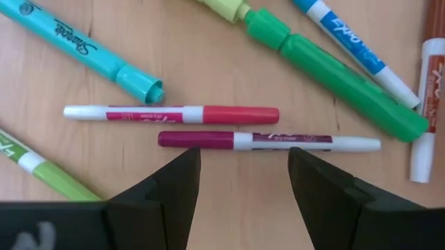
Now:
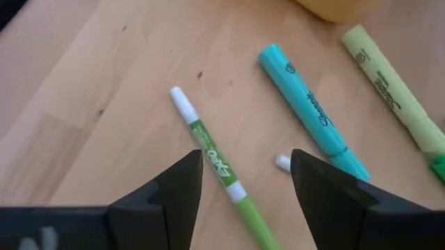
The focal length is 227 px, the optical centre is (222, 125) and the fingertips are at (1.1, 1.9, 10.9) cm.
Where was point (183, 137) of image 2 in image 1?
out of view
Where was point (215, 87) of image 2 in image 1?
out of view
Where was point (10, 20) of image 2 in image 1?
out of view
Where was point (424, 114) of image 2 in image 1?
out of view
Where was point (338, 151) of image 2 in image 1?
[112, 75]
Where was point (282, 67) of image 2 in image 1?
[15, 11]
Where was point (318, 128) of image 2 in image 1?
[83, 60]
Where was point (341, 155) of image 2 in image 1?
[118, 78]
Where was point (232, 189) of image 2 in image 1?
[22, 163]
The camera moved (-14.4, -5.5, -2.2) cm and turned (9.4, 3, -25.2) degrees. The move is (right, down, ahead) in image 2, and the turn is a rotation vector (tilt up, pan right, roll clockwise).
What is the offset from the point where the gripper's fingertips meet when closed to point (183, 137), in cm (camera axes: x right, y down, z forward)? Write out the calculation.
Same point in image 1: out of view, so can't triangulate
Estimated depth ~ 16.9 cm
Right of the camera = (x - centre x) * depth / focal length = (183 - 222) * 16.9 / 227 = -2.9 cm
Down from the camera = (y - centre y) * depth / focal length = (137 - 125) * 16.9 / 227 = 0.9 cm
From the fingertips = (right, down, depth) - fingertips = (-2.9, 0.9, 16.9) - (1.1, 1.9, 10.9) = (-4.0, -1.0, 6.0) cm
Would the fingertips close on that exact spot? no
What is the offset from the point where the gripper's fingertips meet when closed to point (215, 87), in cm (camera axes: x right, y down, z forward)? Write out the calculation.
Same point in image 1: out of view, so can't triangulate
Estimated depth ~ 17.7 cm
Right of the camera = (x - centre x) * depth / focal length = (215 - 222) * 17.7 / 227 = -0.5 cm
Down from the camera = (y - centre y) * depth / focal length = (87 - 125) * 17.7 / 227 = -3.0 cm
From the fingertips = (right, down, depth) - fingertips = (-0.5, -3.0, 17.7) - (1.1, 1.9, 10.9) = (-1.6, -4.9, 6.8) cm
Would the fingertips close on that exact spot? no
